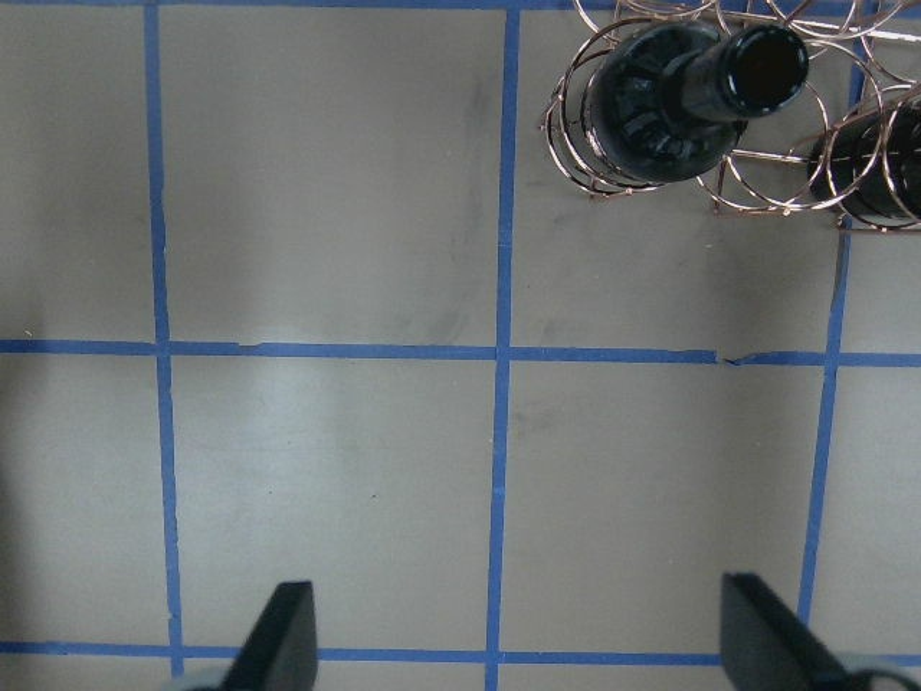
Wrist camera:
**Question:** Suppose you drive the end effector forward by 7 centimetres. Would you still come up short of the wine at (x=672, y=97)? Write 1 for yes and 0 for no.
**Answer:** 1

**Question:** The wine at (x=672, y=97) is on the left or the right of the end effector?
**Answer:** Right.

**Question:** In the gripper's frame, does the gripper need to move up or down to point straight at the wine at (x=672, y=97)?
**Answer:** Up.

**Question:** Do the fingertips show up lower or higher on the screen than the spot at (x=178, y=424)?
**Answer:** Lower.

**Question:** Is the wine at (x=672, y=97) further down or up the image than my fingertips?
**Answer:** Up.

